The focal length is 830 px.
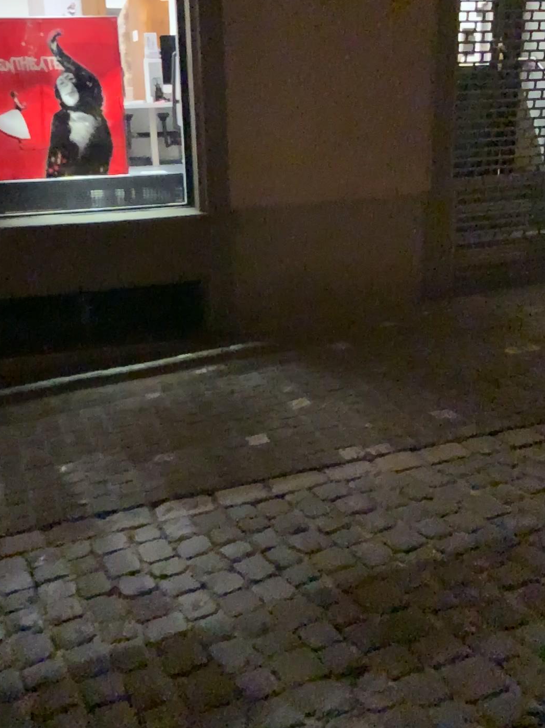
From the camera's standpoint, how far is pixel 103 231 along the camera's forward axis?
4906 millimetres

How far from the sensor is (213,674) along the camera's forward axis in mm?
2253

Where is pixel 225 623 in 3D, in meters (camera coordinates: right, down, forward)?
(-0.14, 0.78, 2.49)

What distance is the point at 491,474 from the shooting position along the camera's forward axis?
11.1 ft

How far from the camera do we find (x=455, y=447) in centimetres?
365

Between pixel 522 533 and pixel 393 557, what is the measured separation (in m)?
0.46

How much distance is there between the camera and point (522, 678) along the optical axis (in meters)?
2.14

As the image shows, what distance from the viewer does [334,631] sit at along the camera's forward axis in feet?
7.90

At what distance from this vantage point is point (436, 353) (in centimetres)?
468

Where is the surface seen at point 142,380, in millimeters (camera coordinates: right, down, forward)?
(-725, 93, 4636)

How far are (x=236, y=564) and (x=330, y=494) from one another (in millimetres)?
617

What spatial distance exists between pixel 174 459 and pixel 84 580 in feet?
3.20

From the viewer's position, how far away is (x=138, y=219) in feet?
16.3

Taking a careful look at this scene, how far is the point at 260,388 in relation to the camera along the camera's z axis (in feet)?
14.5

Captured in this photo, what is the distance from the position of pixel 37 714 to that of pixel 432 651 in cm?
107

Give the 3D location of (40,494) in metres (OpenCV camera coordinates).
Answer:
(-0.98, 0.55, 3.48)
